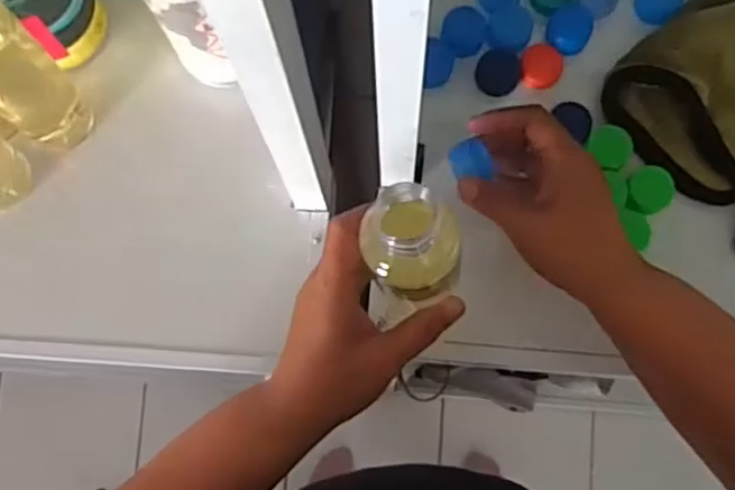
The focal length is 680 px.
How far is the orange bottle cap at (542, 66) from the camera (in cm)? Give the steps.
Edge pixels: (542, 42), (542, 90)
Physical size ≈ 3.5 cm
Apparent size = 90 - 42 = 48 px
Depth = focal length · physical size / apparent size = 680 · 3.5 / 48 = 49.6 cm
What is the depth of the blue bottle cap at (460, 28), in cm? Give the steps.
Edge pixels: (463, 5), (463, 58)
Physical size ≈ 3.8 cm
Apparent size = 58 - 5 = 53 px
Depth = focal length · physical size / apparent size = 680 · 3.8 / 53 = 48.8 cm
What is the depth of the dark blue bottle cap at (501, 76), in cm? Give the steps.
Edge pixels: (498, 47), (498, 98)
Physical size ≈ 3.6 cm
Apparent size = 98 - 47 = 51 px
Depth = focal length · physical size / apparent size = 680 · 3.6 / 51 = 48.0 cm
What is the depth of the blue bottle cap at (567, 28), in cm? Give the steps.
Edge pixels: (570, 2), (569, 56)
Physical size ≈ 3.9 cm
Apparent size = √((570 - 569)² + (56 - 2)²) = 54 px
Depth = focal length · physical size / apparent size = 680 · 3.9 / 54 = 49.1 cm
